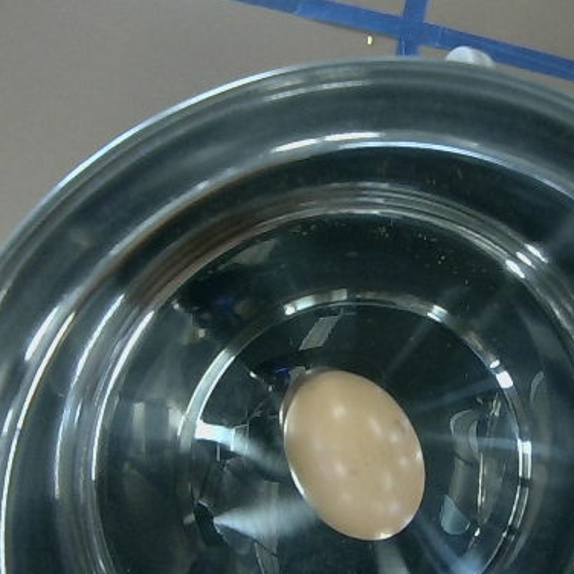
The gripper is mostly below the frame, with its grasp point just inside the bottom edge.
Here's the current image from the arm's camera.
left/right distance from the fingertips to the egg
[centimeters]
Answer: 1.7 centimetres left
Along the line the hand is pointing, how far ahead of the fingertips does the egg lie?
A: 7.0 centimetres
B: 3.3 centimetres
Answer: A
